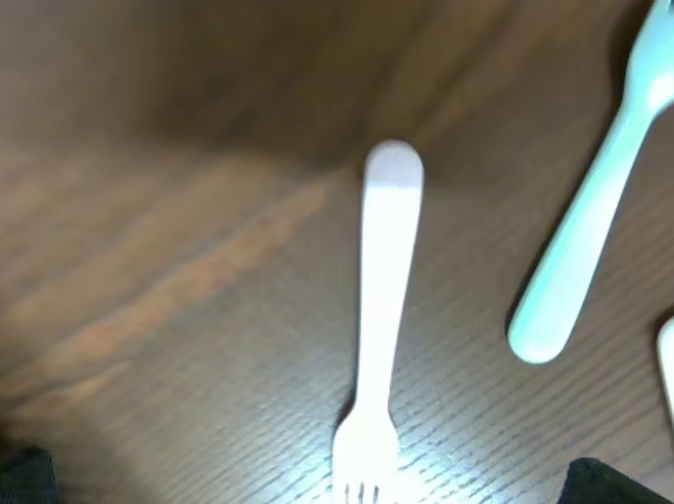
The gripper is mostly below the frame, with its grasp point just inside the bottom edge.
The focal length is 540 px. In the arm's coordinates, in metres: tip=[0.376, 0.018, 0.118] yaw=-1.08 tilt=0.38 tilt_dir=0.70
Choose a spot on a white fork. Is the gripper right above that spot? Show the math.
White fork: at (366, 434)
Where the gripper would land: (332, 364)
Error right in the picture ~ 0.014 m
Error up in the picture ~ -0.028 m
Picture right, in the arm's axes = (cos(yaw), sin(yaw)) = (cos(-1.08), sin(-1.08)) = (0.471, -0.882)
Picture up, in the arm's axes = (-sin(yaw), cos(yaw)) = (0.882, 0.471)
Move = error right * picture right + error up * picture up = 0.014 * (0.471, -0.882) + (-0.028) * (0.882, 0.471) = (-0.018, -0.026) m
Goal = tip + move = (0.376, 0.018) + (-0.018, -0.026) = (0.358, -0.008) m
Distance to move = sqrt((-0.018)**2 + (-0.026)**2) = 0.032 m
Lined up (within 0.02 m)? 0.032 >= 0.02, so no
